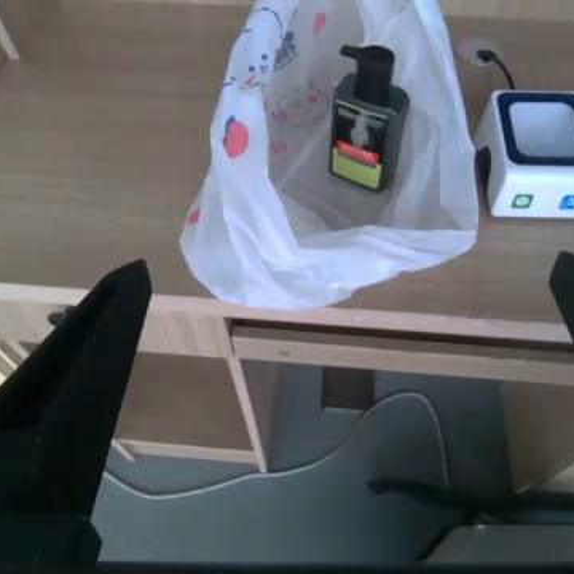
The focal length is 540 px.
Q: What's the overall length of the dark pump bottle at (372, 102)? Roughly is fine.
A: Roughly 13 centimeters.
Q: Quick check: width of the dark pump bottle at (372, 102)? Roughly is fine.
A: Roughly 6 centimeters.
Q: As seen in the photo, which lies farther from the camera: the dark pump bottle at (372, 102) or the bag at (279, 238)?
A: The dark pump bottle.
